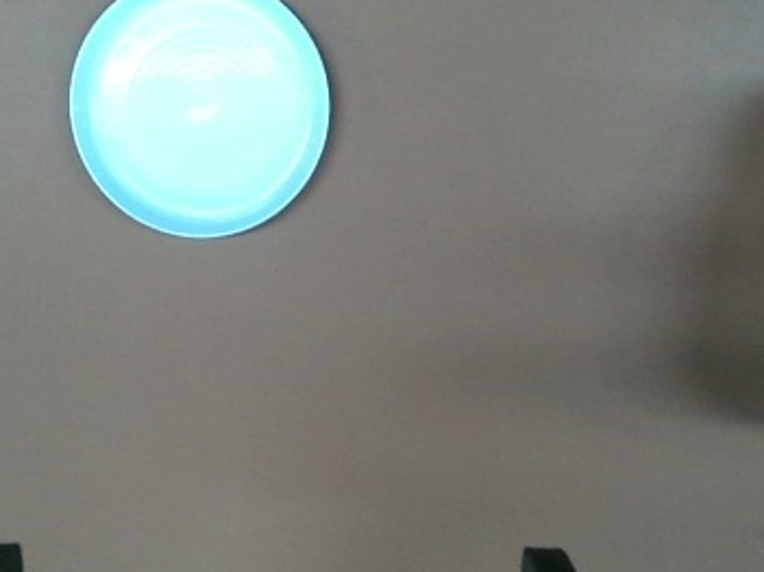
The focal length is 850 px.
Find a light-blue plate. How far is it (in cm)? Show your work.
Position in the image: (199, 81)
Endpoints: (70, 105), (329, 105)
Apparent size = 329 - 70 = 259 px
True size ≈ 18.5 cm
Depth = focal length × true size / apparent size = 850 × 18.5 / 259 = 60.7 cm
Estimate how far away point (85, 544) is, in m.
0.678
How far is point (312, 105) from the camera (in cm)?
59.7
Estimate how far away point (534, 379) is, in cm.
63.6
